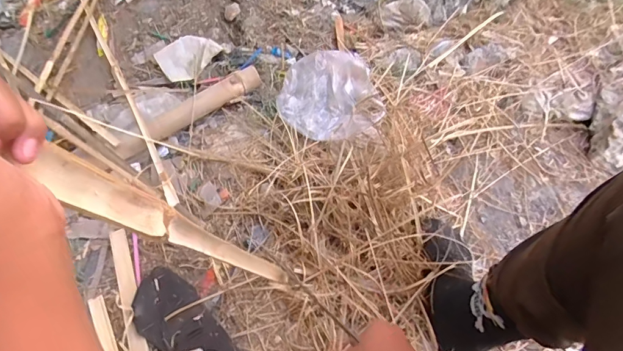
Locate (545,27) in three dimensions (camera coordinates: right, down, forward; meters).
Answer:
(0.570, -0.362, 0.952)

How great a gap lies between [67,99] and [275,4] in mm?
546

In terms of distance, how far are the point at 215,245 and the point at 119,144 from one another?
0.453 metres

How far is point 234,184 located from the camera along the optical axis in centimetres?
78.4

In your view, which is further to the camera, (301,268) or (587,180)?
(587,180)

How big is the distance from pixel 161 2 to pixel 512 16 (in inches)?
35.20

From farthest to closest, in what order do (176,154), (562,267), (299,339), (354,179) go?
(176,154), (354,179), (299,339), (562,267)

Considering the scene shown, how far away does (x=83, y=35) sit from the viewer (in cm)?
93.5

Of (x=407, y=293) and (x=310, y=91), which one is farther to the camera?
(x=310, y=91)

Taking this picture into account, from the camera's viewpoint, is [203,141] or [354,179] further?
[203,141]

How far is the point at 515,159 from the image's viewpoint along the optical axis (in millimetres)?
796

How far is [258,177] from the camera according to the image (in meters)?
0.763

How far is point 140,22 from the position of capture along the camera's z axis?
979 millimetres

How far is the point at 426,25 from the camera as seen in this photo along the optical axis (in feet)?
3.118

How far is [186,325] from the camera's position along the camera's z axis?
0.582 m

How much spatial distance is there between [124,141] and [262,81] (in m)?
0.321

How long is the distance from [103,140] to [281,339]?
20.57 inches

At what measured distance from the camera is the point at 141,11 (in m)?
0.989

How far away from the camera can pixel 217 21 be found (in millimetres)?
982

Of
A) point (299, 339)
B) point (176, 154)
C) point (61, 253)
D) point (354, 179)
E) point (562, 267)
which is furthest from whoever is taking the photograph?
point (176, 154)

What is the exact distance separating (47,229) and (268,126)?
0.639m

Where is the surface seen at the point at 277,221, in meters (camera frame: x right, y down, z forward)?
(-0.063, 0.085, 0.718)

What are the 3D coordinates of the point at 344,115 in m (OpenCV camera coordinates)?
(0.065, -0.120, 0.770)
